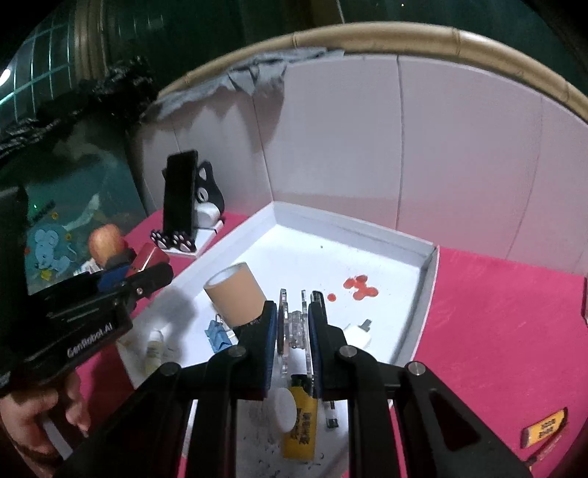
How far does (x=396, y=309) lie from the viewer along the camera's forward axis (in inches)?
8.65

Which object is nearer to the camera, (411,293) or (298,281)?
(411,293)

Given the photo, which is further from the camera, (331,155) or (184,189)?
(184,189)

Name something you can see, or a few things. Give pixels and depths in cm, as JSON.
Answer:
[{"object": "yellow lighter", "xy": [300, 422], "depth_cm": 13.8}, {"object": "tan cylinder", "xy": [235, 294], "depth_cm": 20.3}]

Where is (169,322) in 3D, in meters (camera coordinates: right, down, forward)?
(-0.154, 0.094, 0.245)

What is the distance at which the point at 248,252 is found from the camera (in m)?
0.33

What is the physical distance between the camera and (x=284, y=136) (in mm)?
287

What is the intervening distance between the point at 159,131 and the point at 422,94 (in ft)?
1.54

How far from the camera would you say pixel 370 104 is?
0.21 metres

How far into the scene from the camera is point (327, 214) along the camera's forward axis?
0.31 m

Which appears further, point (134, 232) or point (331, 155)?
point (134, 232)

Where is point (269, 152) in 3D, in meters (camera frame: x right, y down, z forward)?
(-0.033, -0.141, 0.312)

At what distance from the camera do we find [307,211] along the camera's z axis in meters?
0.32

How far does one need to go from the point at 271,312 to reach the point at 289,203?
0.26 metres

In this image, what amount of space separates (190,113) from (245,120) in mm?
120

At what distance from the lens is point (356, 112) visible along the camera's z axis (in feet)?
0.75

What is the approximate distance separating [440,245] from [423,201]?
75mm

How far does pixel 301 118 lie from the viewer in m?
0.26
